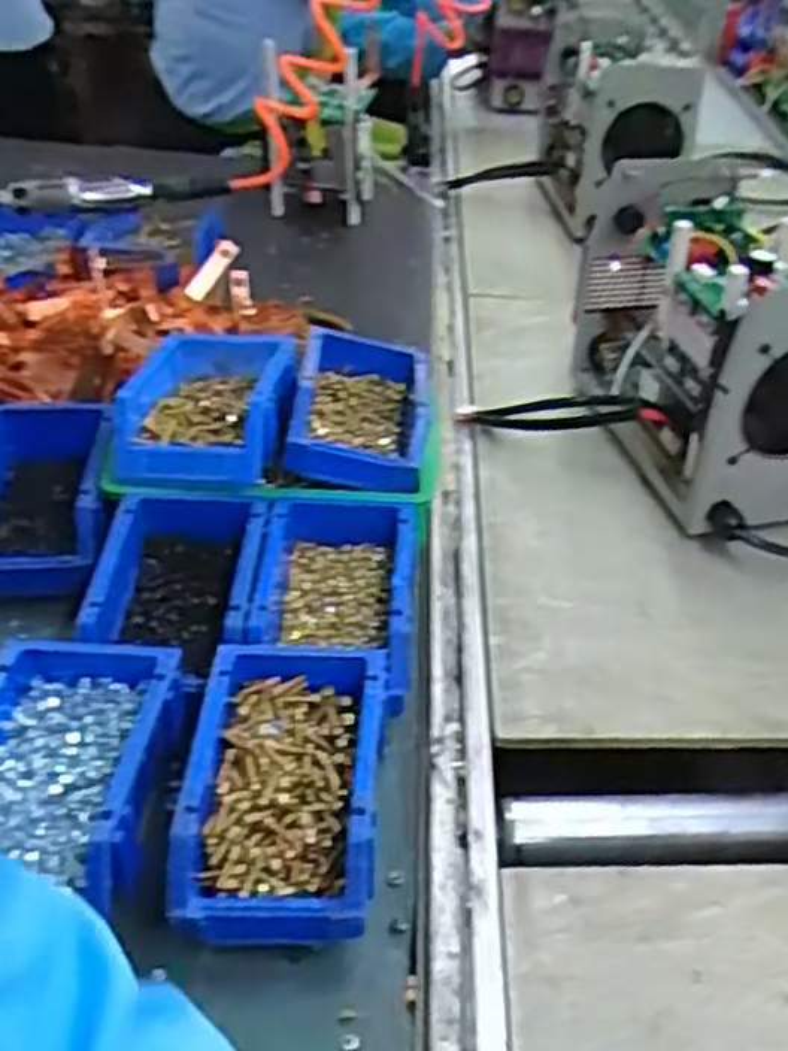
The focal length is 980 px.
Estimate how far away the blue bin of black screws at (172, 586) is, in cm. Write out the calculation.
Edges: (245, 500), (188, 674)
Real span: about 12.5 cm
Apparent span = sqrt((245 - 188)^2 + (674 - 500)^2) = 183 px
Distance from the camera = focal length * real span / apparent span = 980 * 12.5 / 183 = 66.9 cm
